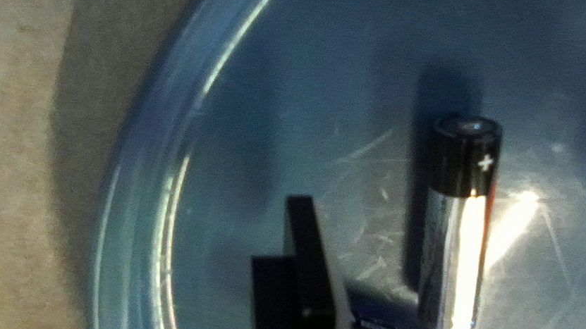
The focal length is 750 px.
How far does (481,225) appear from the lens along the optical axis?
166mm

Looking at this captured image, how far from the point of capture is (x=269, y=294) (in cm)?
12.7

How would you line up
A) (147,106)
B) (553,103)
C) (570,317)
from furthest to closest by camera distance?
(570,317) > (553,103) > (147,106)

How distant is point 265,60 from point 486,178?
0.054 m

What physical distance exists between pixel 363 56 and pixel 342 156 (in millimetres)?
23

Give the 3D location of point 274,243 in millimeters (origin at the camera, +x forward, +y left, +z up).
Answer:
(172, 4, -19)

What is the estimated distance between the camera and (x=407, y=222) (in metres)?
0.174

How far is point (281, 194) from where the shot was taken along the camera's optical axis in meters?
0.167

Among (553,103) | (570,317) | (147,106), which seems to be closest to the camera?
(147,106)

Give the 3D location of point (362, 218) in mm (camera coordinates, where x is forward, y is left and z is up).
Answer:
(172, -16, -13)

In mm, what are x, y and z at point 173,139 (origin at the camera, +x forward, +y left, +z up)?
(154, 25, 5)

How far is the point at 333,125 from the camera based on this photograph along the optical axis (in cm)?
16.3

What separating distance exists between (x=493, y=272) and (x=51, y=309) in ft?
0.357

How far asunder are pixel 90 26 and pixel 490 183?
9.1 centimetres

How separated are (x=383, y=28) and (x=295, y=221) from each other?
0.047 meters

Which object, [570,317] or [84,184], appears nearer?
[84,184]

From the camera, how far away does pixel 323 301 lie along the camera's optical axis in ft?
0.370

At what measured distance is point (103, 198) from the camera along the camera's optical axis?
5.54 inches

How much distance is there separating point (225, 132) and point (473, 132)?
0.052 metres

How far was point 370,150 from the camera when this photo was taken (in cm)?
16.6

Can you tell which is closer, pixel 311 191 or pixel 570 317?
pixel 311 191

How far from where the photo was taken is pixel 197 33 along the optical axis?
0.137 metres
